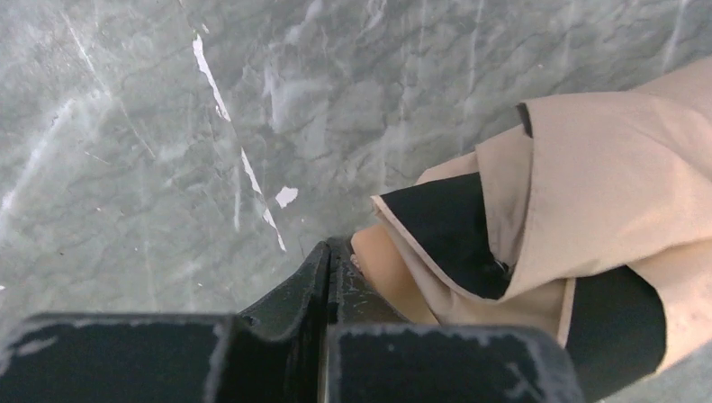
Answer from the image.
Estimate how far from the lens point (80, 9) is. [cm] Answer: 12.3 cm
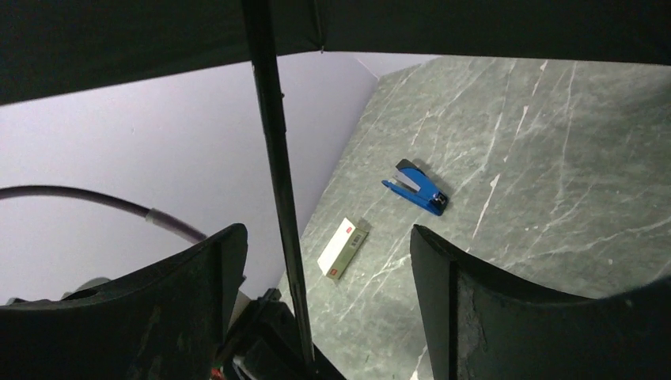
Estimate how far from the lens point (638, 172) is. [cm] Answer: 34.5 cm
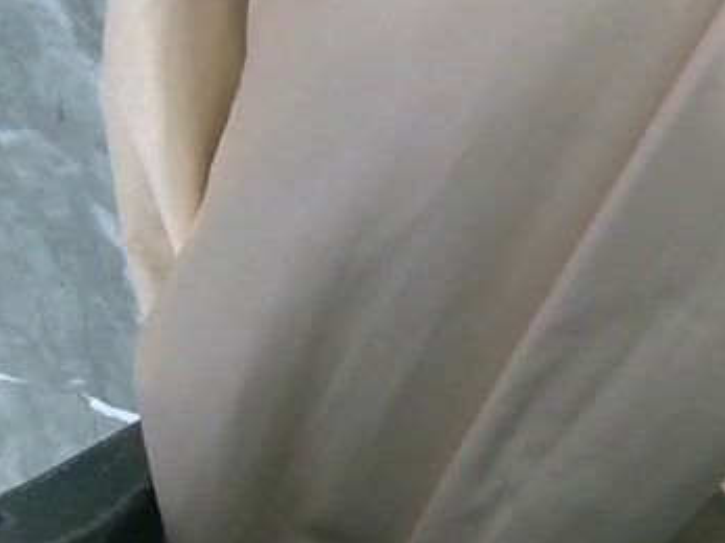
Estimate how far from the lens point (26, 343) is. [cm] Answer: 17.8 cm
